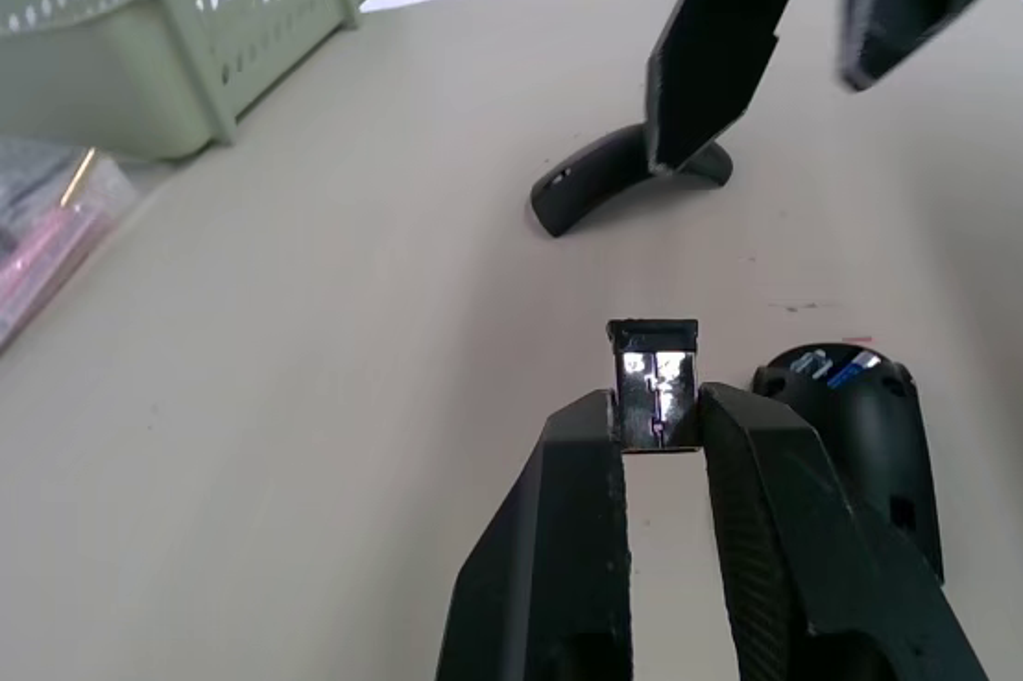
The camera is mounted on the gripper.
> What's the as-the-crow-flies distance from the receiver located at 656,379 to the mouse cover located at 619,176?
29.4 cm.
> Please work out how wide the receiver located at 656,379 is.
1.1 cm.
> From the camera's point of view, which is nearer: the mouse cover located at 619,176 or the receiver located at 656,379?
The receiver.
